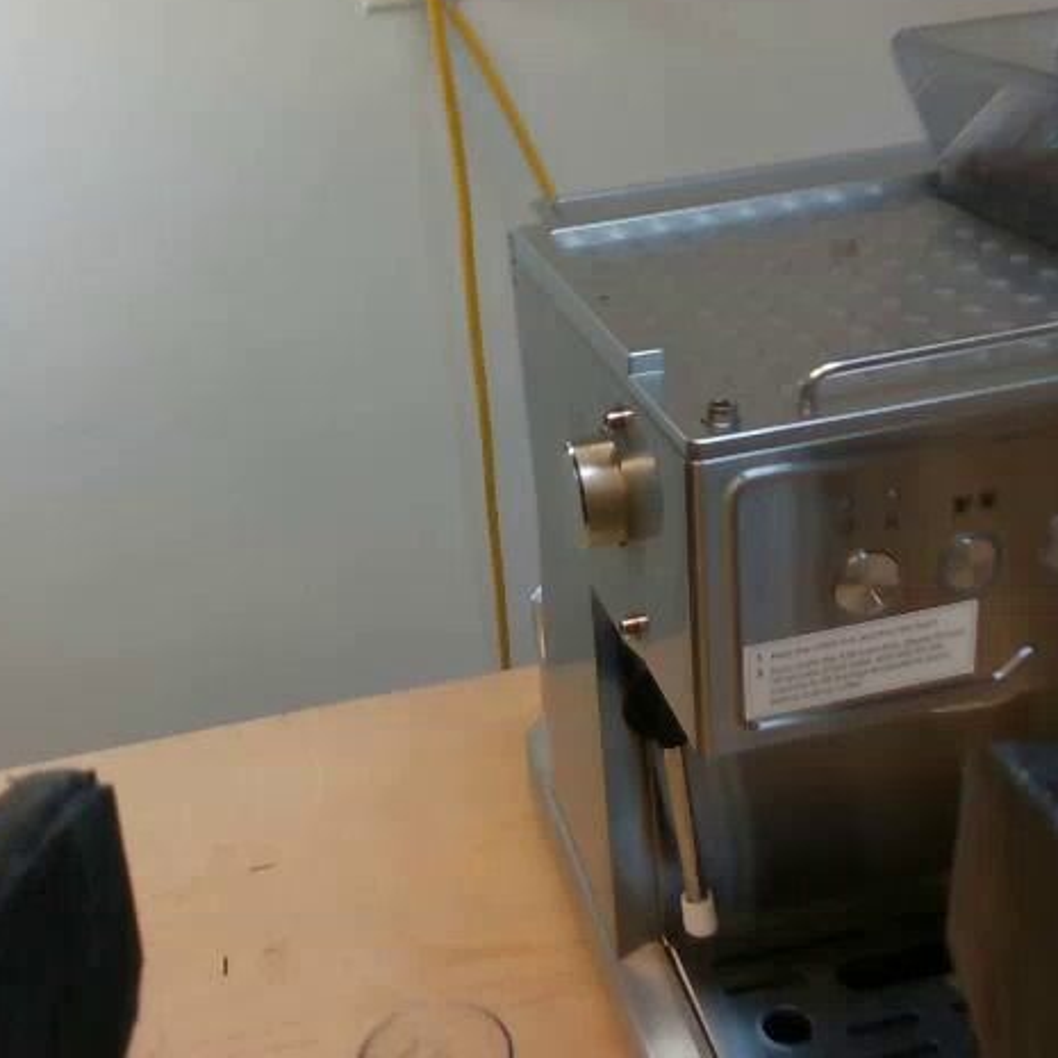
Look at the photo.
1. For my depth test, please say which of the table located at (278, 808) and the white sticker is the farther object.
The table is deeper.
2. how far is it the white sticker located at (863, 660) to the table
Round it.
Approximately 45 cm.
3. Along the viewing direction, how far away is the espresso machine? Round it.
It's 35 cm away.
